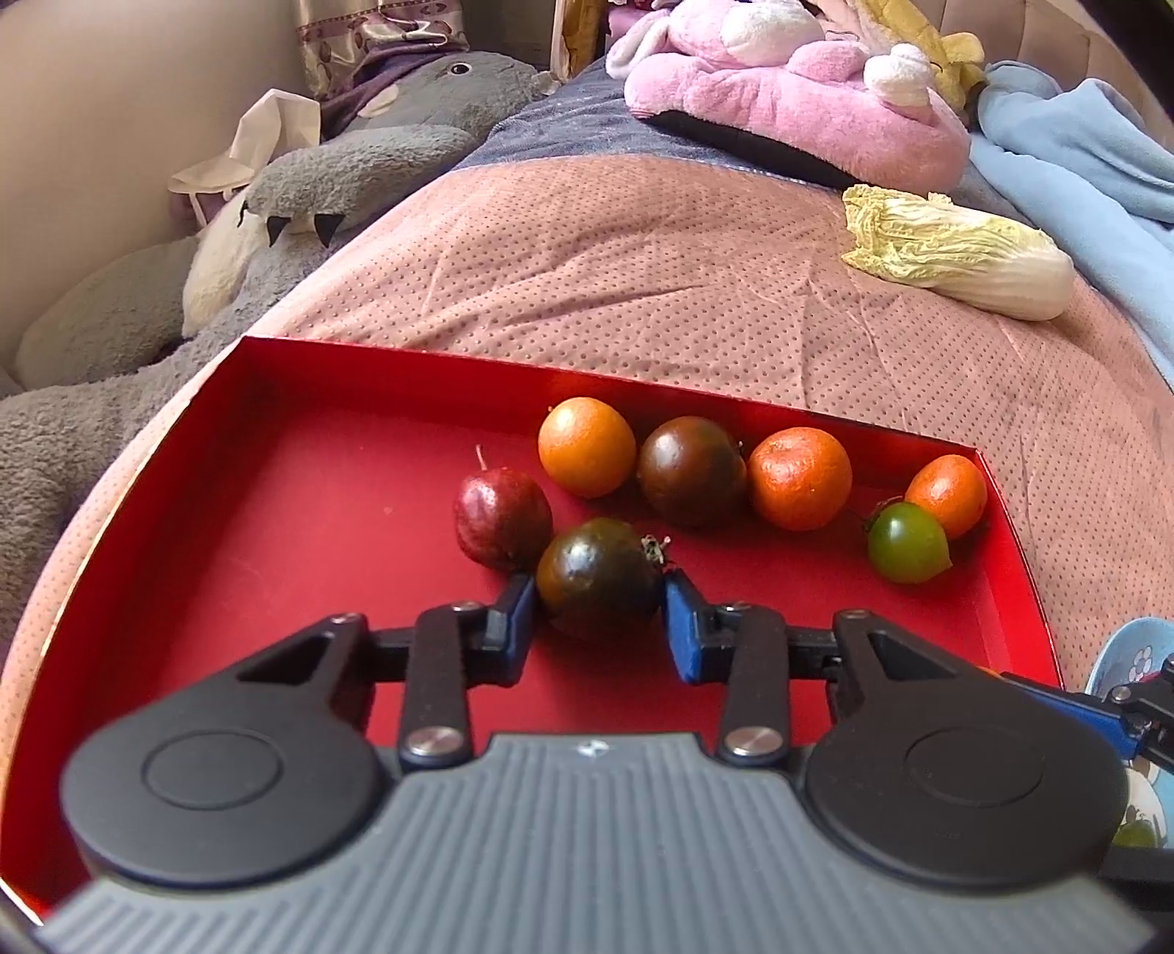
If a pan meant to centre the red tray located at (295, 498) went the wrong way, which edge of the view would the red tray located at (295, 498) drift toward, left or right?
1. left 2. right
-> 1. left
If you pull the red tray located at (295, 498) toward the centre of the photo, on which side of it are you, left or right?
1. left 2. right
-> 2. right
